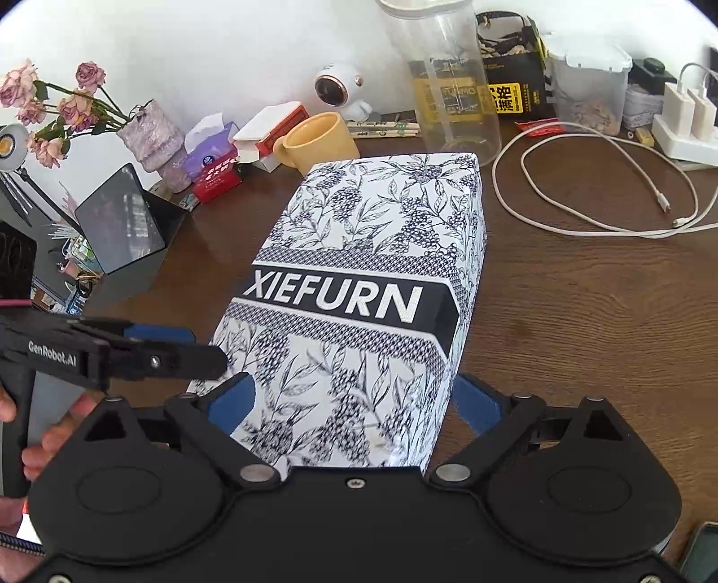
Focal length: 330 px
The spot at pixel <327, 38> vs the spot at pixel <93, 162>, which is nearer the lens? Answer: the spot at pixel <327, 38>
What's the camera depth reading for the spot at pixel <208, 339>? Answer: 397 millimeters
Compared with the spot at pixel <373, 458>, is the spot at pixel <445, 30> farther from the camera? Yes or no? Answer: yes
